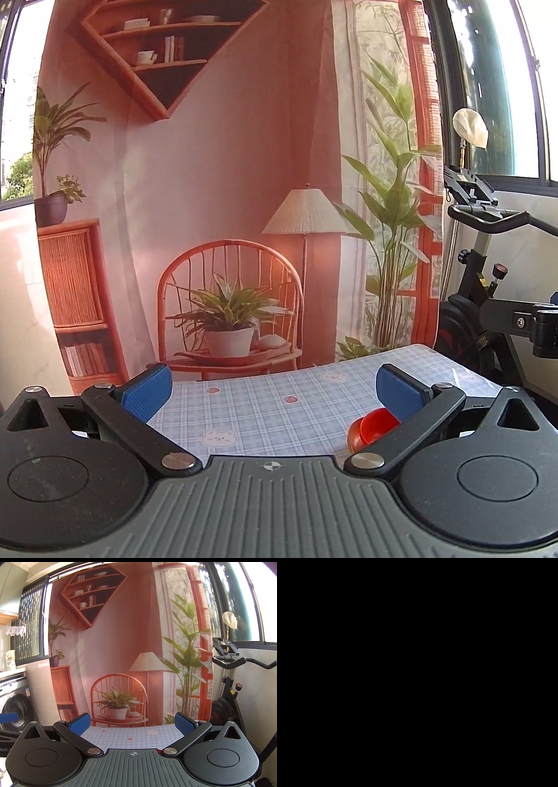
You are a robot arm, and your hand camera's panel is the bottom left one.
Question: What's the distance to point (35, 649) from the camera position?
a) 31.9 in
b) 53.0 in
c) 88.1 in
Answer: b

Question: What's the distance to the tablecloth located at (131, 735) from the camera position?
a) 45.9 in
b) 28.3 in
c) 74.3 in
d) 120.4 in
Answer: b

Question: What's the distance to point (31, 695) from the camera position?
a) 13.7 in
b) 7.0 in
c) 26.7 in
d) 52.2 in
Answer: d

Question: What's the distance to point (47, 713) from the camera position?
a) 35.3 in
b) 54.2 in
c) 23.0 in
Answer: b

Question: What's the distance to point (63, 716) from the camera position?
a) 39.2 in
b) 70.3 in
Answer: a

